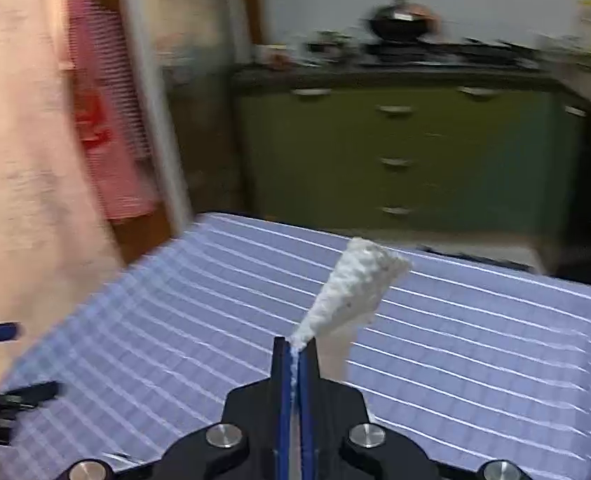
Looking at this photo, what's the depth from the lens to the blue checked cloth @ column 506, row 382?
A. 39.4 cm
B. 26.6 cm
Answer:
A
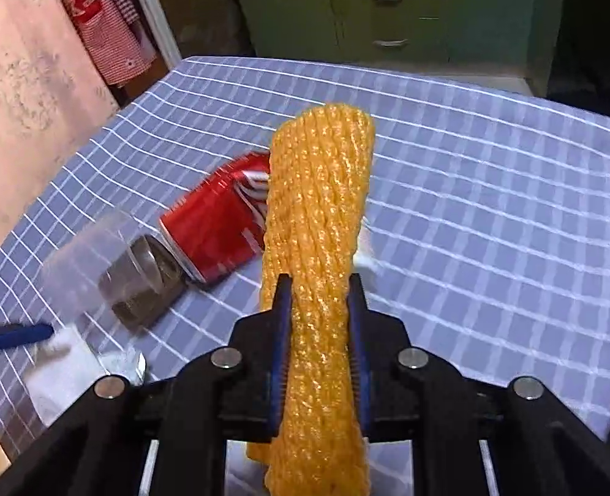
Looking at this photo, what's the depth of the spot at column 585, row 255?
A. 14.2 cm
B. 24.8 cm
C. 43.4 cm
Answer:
B
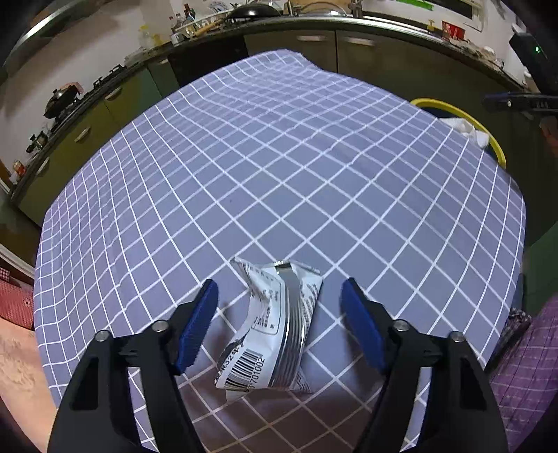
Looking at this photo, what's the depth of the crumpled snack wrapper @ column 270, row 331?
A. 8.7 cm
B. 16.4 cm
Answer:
A
